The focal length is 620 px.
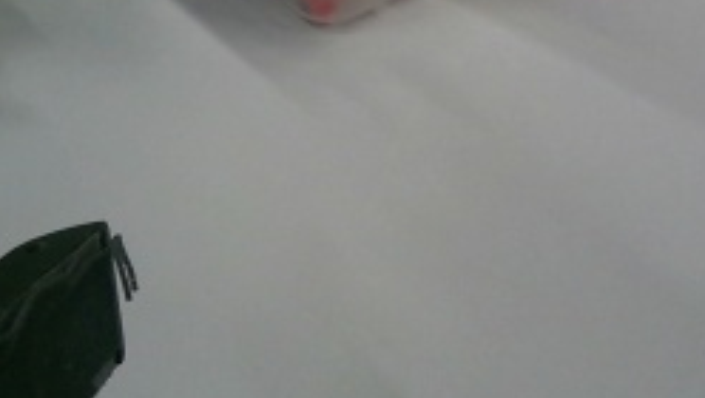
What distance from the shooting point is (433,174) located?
0.754 feet

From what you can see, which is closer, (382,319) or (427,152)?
(382,319)

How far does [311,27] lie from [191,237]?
124mm

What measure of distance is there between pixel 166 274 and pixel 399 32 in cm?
15.1

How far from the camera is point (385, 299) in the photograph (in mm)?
199

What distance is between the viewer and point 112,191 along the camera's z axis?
23.8 centimetres

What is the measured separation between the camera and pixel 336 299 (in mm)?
201

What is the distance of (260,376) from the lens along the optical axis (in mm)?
188

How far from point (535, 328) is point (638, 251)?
0.046 m

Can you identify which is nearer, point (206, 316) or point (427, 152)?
point (206, 316)

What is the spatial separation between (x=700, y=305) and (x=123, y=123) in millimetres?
226

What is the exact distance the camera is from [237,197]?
9.12 inches

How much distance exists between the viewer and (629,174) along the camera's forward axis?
222 mm

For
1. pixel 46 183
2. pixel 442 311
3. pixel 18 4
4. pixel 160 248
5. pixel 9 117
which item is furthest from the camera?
pixel 18 4

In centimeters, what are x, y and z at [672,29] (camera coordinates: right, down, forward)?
(14.3, -7.6, 27.3)

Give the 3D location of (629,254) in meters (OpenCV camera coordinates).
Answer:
(0.091, 0.018, 0.201)

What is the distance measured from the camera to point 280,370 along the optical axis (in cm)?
18.8

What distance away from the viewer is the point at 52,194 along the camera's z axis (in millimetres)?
240

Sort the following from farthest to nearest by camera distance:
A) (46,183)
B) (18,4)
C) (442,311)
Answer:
(18,4)
(46,183)
(442,311)

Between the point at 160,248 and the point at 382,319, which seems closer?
the point at 382,319

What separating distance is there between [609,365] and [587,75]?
0.130 meters

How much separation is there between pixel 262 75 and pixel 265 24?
1.48 inches

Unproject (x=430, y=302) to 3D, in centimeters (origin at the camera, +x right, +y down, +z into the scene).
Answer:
(2.5, 3.3, 19.7)
